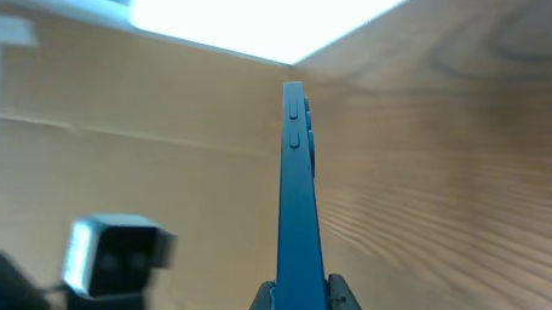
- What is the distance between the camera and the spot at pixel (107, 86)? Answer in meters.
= 0.808
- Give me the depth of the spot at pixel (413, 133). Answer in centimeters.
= 47.3
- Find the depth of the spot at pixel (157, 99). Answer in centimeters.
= 84.2
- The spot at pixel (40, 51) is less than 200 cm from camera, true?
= yes
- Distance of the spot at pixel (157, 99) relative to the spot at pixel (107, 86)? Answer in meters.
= 0.101
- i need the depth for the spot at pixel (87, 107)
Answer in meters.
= 0.797
